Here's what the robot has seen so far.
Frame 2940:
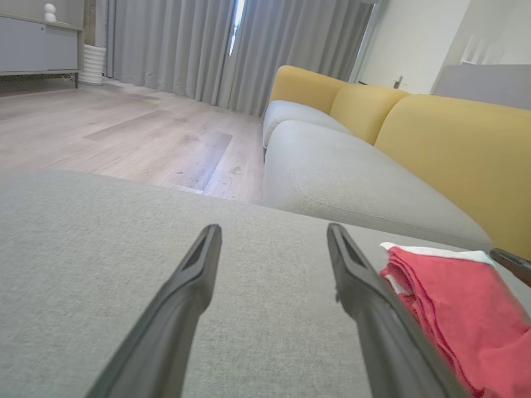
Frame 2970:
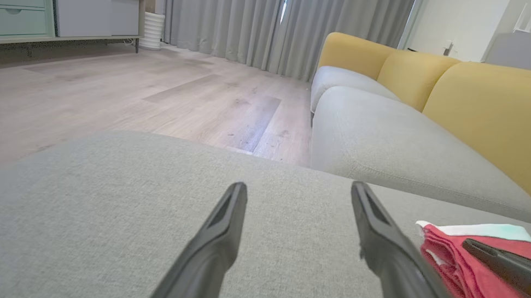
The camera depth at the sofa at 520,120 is 0.79 metres.
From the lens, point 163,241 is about 0.23 metres away.
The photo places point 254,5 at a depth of 3.44 metres.
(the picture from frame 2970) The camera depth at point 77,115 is 1.28 metres.
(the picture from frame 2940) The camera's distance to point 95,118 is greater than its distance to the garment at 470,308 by 1.59 metres.
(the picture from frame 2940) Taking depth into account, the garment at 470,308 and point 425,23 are 2.41 metres apart.
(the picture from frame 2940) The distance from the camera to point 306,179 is 0.69 metres.
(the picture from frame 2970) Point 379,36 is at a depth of 3.29 metres.
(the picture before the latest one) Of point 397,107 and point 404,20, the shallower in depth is point 397,107.
